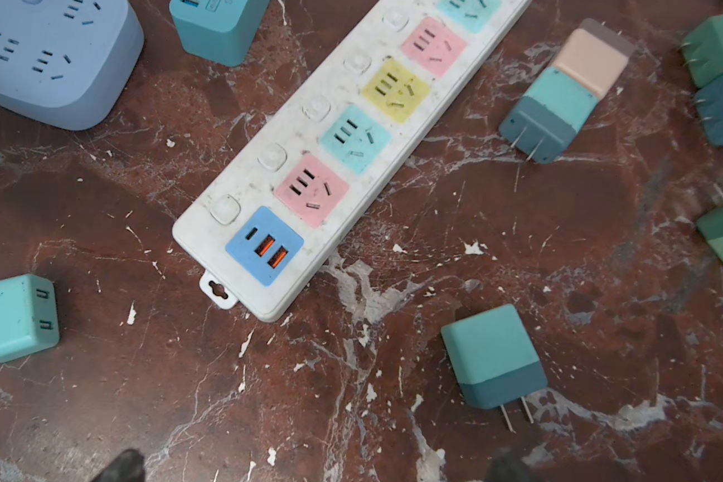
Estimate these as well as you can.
[request] Compute the depth of the teal plug at (4, 313) in camera coordinates. (in cm) Digits only.
[reply] 21.3
[request] What's the lateral misalignment of the teal plug at (4, 313) relative to the jaws in cm? Digits only. Use signs: + is left.
[reply] 17.0
[request] Would a 6.4 cm advance of the TCP along its approach vector fall short of the white power strip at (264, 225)?
[reply] Yes
[request] Does the ray from the fingers go within 5 cm of the white power strip?
[reply] Yes
